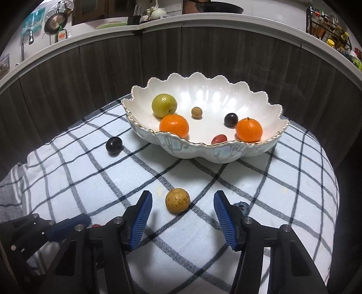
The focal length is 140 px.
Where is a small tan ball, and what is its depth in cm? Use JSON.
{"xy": [196, 112], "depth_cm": 25.8}
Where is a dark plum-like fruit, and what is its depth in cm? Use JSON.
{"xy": [114, 145], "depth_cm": 19.5}
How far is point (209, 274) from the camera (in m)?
0.094
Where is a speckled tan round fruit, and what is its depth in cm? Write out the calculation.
Pixel: (178, 201)
Endpoints: (171, 189), (183, 212)
Size in pixels = √((183 − 171)² + (212 − 189)²) = 26 px
Real size ≈ 2.7 cm
Distance from the camera = focal length × real size ÷ size in pixels = 140 × 2.7 ÷ 26 = 14.5 cm
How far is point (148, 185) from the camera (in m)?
0.168
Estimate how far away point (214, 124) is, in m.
0.257
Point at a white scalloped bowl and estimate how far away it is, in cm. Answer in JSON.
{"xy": [260, 99], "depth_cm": 25.1}
